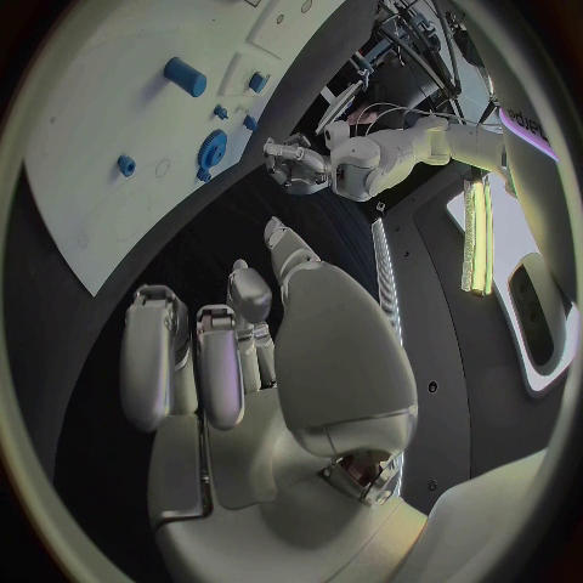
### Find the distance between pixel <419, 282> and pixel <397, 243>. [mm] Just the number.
727

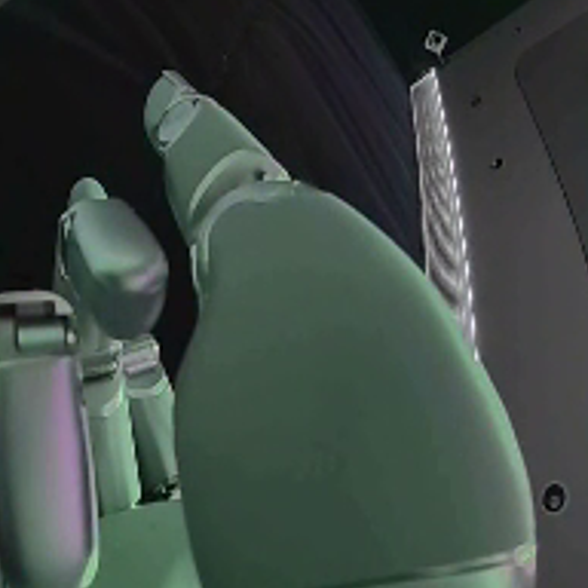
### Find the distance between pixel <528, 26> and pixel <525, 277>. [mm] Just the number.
1710

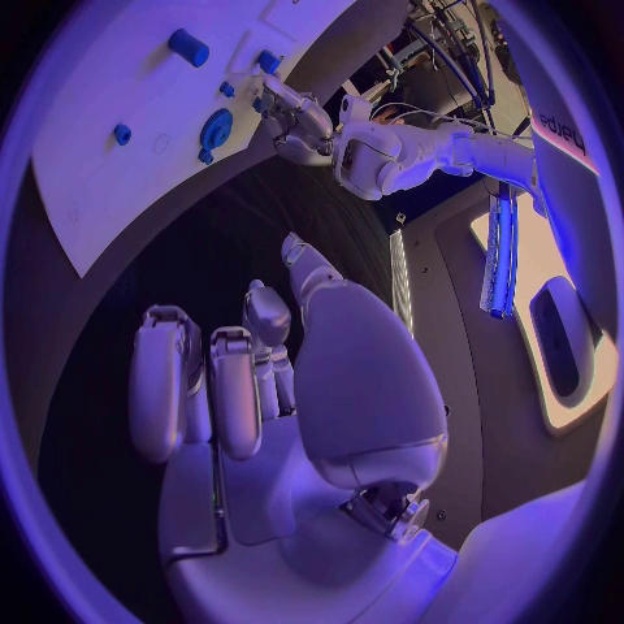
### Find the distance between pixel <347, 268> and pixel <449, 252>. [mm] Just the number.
1535

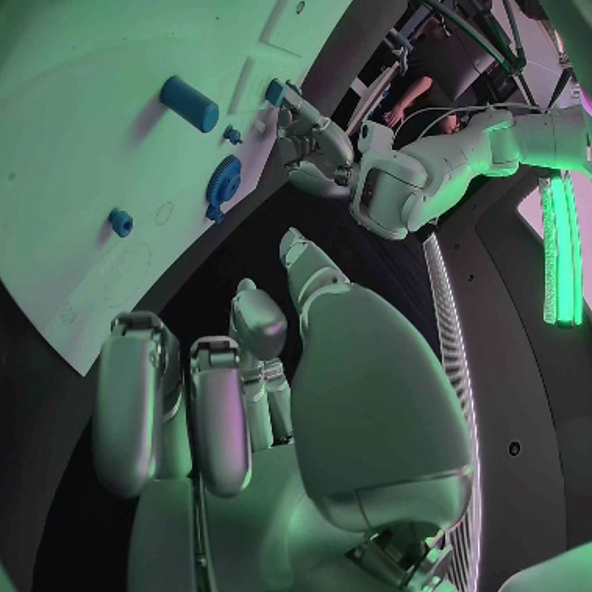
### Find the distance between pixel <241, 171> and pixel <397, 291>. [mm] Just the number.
1454

